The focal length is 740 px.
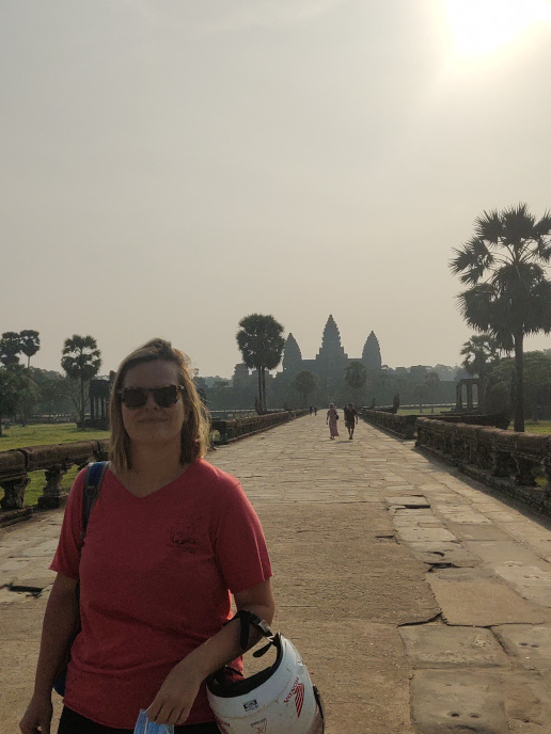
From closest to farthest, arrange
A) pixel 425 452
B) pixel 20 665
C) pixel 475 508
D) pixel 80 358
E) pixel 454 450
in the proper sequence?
pixel 20 665
pixel 475 508
pixel 454 450
pixel 425 452
pixel 80 358

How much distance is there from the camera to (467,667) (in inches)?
148

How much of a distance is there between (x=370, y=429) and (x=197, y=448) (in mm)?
37489

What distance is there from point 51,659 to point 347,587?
3.95 m

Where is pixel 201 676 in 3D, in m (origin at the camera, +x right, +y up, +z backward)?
(-0.16, -0.67, -1.55)

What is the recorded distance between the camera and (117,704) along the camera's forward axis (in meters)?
1.61

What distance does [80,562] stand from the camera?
1.81m

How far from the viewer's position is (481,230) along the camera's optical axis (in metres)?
28.9

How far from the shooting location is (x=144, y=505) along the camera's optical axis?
1756 mm

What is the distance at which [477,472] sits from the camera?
42.5 ft

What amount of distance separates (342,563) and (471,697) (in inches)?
117

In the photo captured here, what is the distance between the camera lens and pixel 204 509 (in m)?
1.72

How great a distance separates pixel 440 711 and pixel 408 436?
25589 millimetres

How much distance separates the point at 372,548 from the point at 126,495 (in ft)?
17.9

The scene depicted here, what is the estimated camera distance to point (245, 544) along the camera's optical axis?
170 cm

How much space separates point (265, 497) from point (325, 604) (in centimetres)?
581

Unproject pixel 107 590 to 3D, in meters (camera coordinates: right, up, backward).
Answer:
(-0.40, -0.53, -1.69)

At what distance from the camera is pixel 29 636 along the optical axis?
4.37m

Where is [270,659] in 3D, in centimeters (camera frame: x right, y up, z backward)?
(-3, -164, -401)

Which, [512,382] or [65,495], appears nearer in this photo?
[65,495]

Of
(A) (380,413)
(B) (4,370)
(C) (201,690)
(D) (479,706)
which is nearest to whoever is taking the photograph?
(C) (201,690)

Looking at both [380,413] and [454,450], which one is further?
[380,413]

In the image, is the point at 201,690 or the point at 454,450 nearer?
the point at 201,690
